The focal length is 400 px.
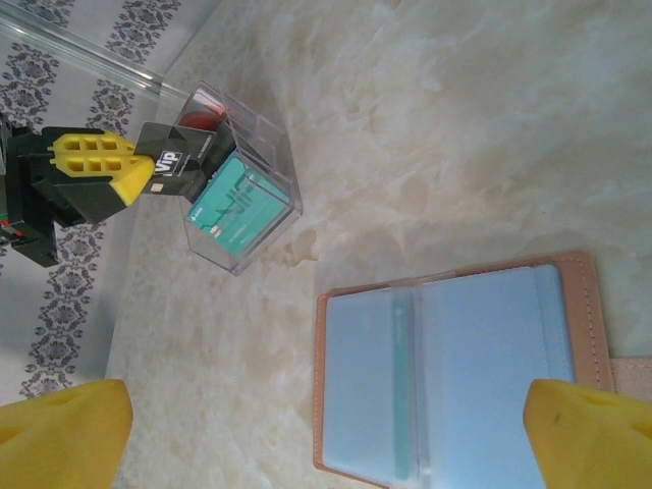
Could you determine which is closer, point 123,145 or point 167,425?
point 123,145

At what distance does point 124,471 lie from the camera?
0.492 m

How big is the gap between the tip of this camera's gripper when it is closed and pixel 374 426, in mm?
128

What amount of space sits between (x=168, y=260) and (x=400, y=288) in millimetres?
405

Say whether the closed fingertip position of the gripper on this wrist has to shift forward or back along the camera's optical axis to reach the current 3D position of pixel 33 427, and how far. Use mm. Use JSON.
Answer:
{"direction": "back", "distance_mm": 25}

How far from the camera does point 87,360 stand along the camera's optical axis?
2.277 feet

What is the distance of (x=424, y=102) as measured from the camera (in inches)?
9.43

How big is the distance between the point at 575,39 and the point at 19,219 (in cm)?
32.1

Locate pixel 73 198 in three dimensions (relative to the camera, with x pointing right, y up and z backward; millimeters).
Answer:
(-178, 36, -280)

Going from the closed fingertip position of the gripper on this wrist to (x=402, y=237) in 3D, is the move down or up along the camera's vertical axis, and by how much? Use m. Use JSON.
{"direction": "up", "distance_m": 0.042}

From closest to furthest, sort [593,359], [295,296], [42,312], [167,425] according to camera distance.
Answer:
1. [593,359]
2. [295,296]
3. [167,425]
4. [42,312]

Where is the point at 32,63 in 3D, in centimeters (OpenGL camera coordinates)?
(-52.3, 32.9, -70.5)

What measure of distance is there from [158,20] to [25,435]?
789 mm

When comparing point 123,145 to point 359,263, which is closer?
point 359,263

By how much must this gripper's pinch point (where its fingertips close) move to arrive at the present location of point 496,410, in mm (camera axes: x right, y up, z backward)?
(69, -30, -68)

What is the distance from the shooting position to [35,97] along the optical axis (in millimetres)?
700

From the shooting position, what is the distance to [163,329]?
19.36 inches

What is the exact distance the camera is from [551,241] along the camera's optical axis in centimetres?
16.7

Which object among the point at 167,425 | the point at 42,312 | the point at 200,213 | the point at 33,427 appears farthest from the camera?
the point at 42,312

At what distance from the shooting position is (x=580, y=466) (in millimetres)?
75

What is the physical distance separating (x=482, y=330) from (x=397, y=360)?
0.159 feet

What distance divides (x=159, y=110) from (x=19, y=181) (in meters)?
0.562

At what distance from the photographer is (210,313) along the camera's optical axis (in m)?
0.401

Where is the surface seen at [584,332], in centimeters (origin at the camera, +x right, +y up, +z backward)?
(9.6, -3.1, -14.8)

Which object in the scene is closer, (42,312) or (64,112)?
(42,312)

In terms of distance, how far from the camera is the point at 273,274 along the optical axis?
0.326 metres

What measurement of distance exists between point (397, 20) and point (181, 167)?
200 millimetres
